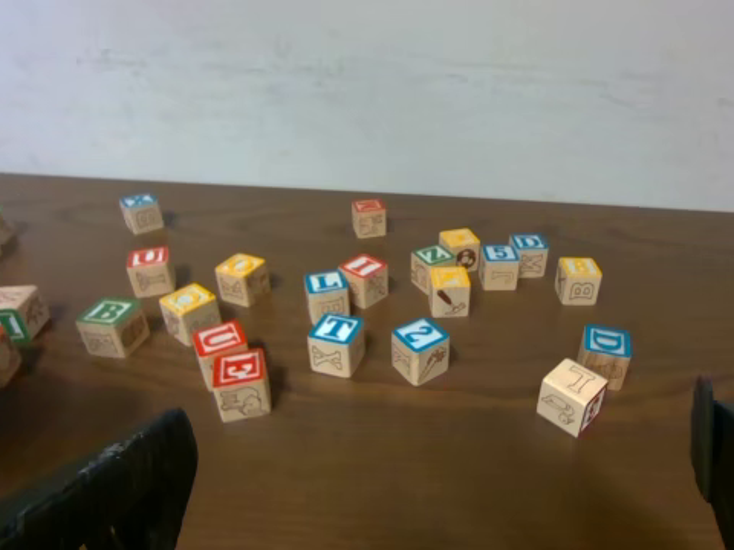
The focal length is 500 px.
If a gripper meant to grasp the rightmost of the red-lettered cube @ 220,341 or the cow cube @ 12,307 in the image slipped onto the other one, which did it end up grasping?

the cow cube

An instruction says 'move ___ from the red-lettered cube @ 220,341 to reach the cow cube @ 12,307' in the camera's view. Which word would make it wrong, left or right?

right

